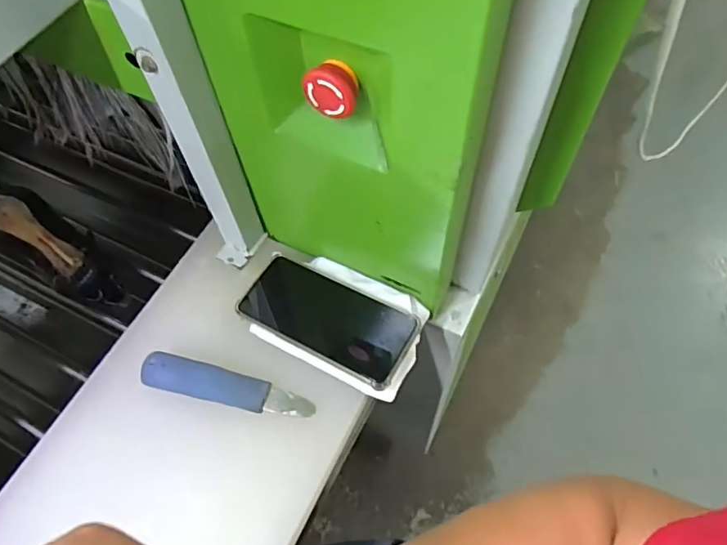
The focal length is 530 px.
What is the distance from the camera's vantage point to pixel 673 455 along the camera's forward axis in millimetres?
1148

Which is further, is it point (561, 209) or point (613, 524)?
point (561, 209)

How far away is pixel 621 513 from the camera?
12.01 inches

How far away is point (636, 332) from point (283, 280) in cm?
99.0

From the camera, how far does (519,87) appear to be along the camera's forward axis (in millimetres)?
324

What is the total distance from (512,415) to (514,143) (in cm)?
95.3

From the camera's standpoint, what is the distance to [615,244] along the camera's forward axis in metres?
1.374

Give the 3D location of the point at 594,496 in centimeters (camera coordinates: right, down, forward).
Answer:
(13.4, 13.0, 30.9)

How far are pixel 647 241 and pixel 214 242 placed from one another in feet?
3.989

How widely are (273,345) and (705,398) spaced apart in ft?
3.773

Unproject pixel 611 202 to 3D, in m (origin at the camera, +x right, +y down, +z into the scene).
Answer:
(0.671, -0.190, 1.443)

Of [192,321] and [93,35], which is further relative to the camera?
[192,321]

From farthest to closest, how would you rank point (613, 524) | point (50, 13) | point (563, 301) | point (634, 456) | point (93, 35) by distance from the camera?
point (563, 301)
point (634, 456)
point (93, 35)
point (50, 13)
point (613, 524)

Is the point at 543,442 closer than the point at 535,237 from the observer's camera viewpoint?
Yes

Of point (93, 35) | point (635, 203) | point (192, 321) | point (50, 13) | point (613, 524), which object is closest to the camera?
point (613, 524)

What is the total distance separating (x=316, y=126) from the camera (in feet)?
1.322

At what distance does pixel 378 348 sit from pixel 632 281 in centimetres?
90.3

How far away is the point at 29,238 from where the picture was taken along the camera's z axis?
0.581m

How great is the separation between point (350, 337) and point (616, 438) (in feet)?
2.573

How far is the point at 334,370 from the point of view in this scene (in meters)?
0.476

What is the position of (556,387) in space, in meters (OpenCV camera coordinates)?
(0.438, 0.262, 1.206)

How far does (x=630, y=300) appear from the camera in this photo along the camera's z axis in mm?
1299

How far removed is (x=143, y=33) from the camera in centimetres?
33.0
